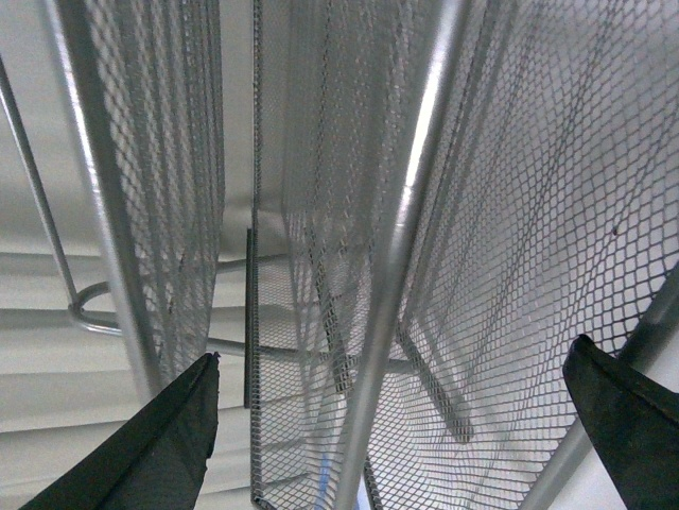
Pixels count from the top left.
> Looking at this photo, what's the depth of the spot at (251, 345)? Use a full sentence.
The depth of the spot at (251, 345) is 29.0 centimetres.
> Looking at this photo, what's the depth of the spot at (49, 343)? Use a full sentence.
The depth of the spot at (49, 343) is 45.0 centimetres.
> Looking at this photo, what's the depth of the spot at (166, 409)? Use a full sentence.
The depth of the spot at (166, 409) is 7.9 centimetres.
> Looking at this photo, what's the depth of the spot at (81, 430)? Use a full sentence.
The depth of the spot at (81, 430) is 54.4 centimetres.
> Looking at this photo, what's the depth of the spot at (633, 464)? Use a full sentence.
The depth of the spot at (633, 464) is 8.1 centimetres.
